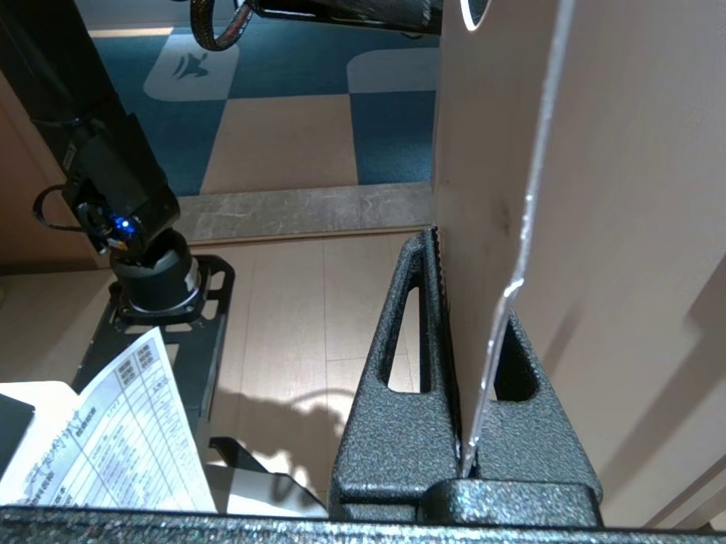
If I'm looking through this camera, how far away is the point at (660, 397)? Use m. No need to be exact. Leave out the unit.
0.4
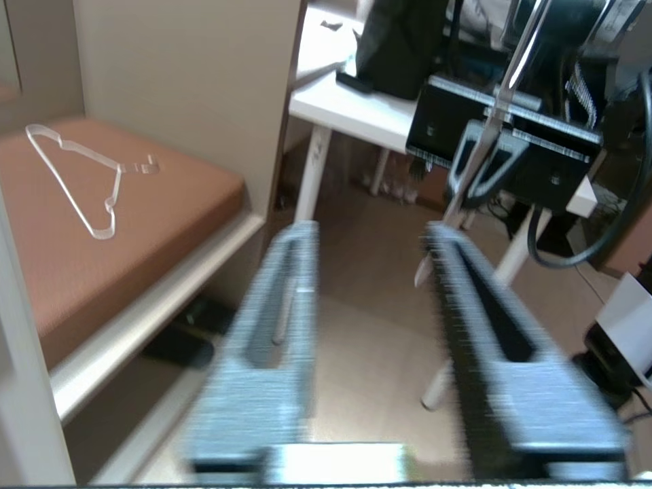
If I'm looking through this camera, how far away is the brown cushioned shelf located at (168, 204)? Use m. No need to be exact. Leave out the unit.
0.8
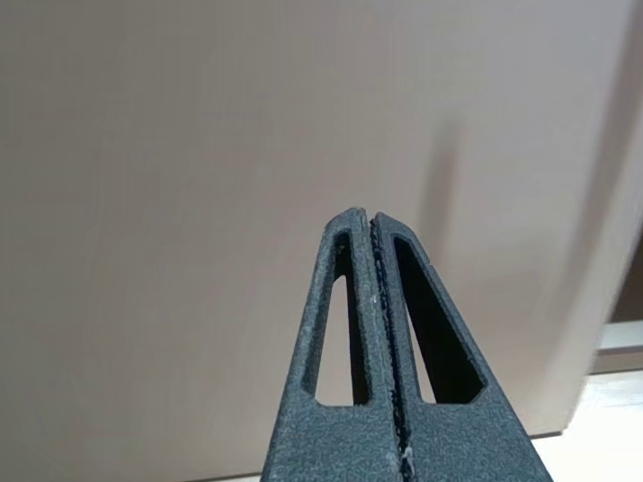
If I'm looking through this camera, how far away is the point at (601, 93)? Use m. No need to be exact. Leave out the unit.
0.5
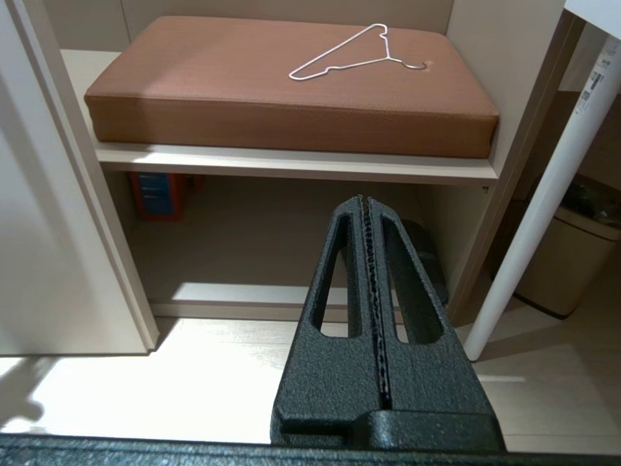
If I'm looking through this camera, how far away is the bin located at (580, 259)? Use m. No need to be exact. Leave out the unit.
0.9
